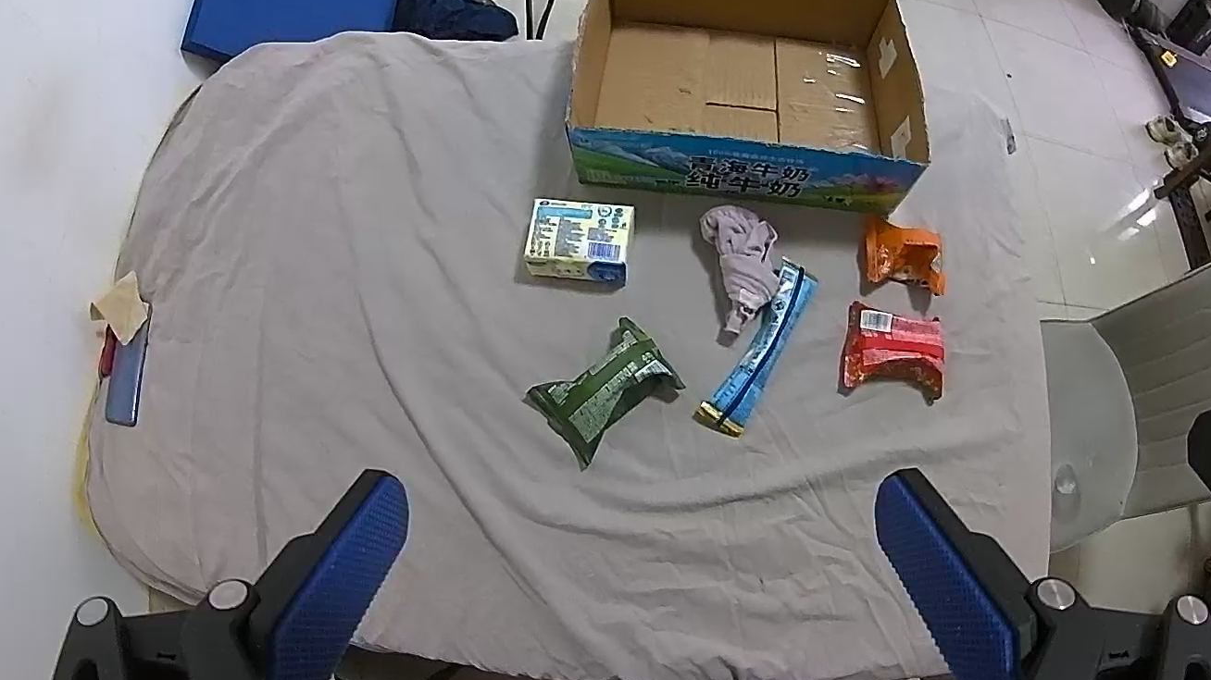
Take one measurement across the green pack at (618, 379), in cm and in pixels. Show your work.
Real size ≈ 10.6 cm
Endpoints: (555, 429), (658, 349)
Apparent size = √((658 - 555)² + (429 - 349)²) = 130 px
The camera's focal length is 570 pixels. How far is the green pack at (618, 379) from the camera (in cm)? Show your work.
Distance from the camera = focal length × real size / apparent size = 570 × 10.6 / 130 = 46.5 cm
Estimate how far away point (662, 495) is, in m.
0.432
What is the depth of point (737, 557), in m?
0.413
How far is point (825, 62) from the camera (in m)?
0.570
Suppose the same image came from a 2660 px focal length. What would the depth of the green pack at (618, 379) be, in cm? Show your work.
Distance from the camera = focal length × real size / apparent size = 2660 × 10.6 / 130 = 216.9 cm
